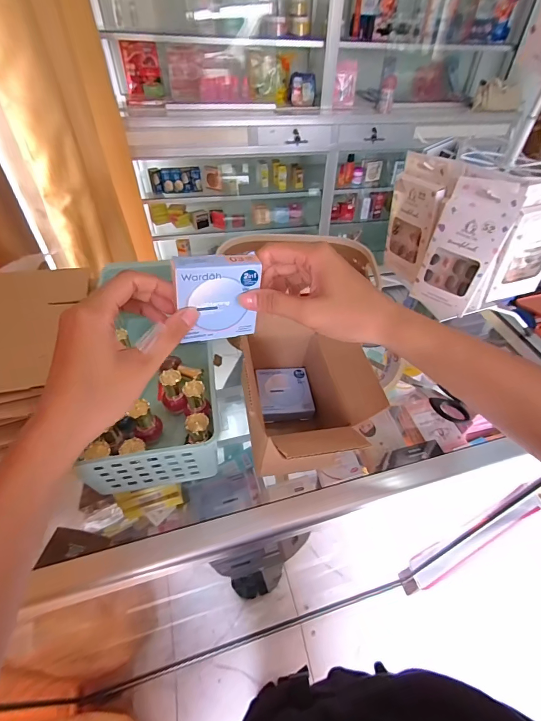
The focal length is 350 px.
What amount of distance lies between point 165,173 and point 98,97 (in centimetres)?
51.0

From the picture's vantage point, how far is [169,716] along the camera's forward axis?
3.293ft

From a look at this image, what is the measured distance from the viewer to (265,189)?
1688mm

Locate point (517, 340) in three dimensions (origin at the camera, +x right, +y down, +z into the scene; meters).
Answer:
(0.384, -0.032, 0.521)

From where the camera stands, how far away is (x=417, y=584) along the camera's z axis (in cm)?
106.5

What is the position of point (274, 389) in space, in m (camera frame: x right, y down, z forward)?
(0.006, 0.034, 0.413)

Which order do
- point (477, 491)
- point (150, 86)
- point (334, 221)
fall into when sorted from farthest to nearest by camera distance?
point (334, 221) > point (150, 86) > point (477, 491)

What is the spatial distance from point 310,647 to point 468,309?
117.8 centimetres

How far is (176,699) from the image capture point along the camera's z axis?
102.6 centimetres

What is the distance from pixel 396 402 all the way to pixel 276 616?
2.996 feet

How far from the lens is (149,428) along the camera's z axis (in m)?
0.382

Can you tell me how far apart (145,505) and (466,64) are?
2448mm

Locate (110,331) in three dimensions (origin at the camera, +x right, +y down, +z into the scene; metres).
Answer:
(-0.104, -0.020, 0.236)

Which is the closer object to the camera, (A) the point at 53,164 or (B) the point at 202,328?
(B) the point at 202,328

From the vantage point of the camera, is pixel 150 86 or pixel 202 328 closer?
pixel 202 328

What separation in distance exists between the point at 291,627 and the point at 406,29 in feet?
7.929

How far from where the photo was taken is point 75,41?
3.126 feet

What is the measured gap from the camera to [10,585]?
22.8 cm

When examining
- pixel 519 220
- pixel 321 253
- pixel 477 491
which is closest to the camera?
pixel 321 253

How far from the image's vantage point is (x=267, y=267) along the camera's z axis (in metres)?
0.283

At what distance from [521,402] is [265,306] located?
0.208 meters

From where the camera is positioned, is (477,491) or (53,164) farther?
(477,491)

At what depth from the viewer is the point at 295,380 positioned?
424 millimetres
